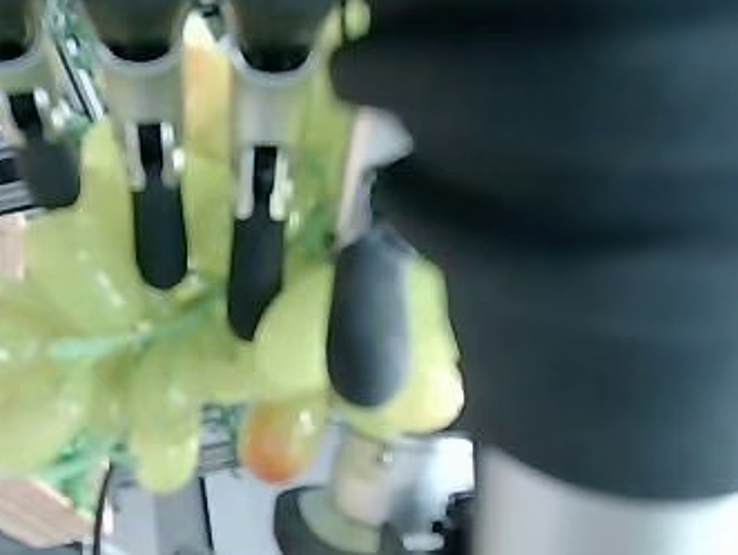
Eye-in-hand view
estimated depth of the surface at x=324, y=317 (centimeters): 17.7
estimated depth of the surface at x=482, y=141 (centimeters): 7.1
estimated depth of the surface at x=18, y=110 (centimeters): 13.0
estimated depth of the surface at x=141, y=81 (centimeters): 14.0
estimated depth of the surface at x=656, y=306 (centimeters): 7.2
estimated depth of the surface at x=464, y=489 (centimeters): 31.2
